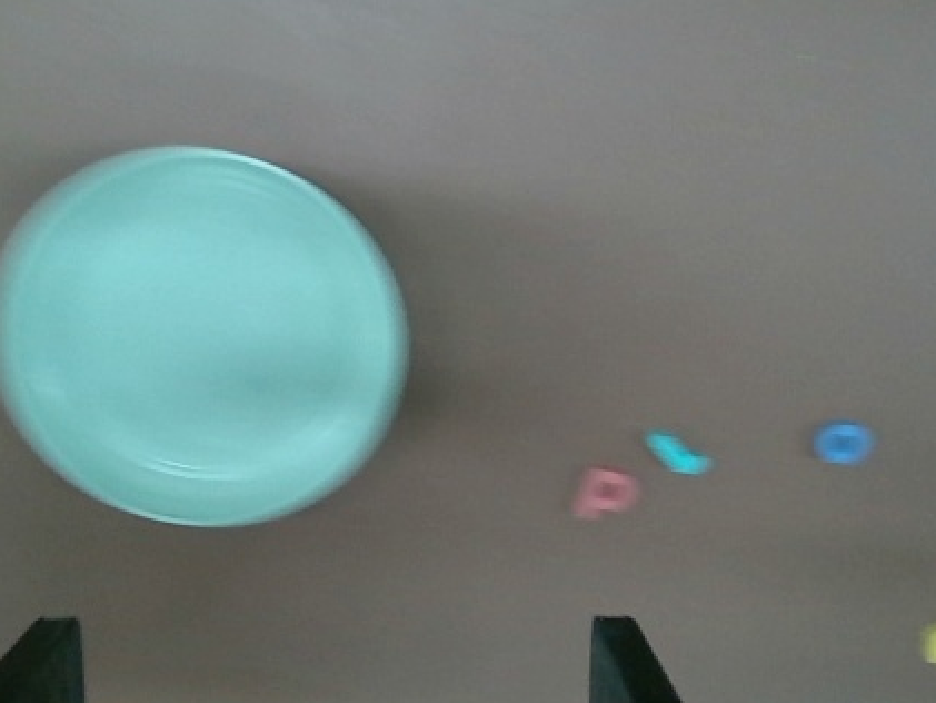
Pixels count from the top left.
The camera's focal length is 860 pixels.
To aim the arm at the green plate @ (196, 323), jog it 9.3 centimetres left and 3.0 centimetres up.
The green plate lies ahead of the gripper tips, along the gripper axis, by 28.8 centimetres.
